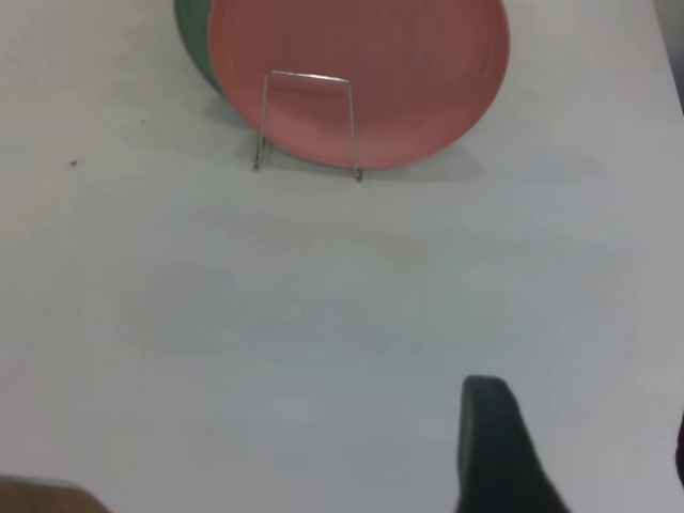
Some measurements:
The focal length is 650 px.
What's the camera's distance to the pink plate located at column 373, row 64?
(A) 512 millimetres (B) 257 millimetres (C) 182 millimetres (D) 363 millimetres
(A) 512 millimetres
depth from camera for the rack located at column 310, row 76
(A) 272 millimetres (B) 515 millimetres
(B) 515 millimetres
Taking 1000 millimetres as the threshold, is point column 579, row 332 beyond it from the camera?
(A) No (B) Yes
(A) No
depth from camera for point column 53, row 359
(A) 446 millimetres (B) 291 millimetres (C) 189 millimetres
(A) 446 millimetres
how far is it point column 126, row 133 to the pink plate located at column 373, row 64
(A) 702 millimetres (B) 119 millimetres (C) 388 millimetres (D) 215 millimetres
(D) 215 millimetres
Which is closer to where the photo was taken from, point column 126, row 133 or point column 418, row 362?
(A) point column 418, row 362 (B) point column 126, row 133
(A) point column 418, row 362
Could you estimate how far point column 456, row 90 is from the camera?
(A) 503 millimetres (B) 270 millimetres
(A) 503 millimetres
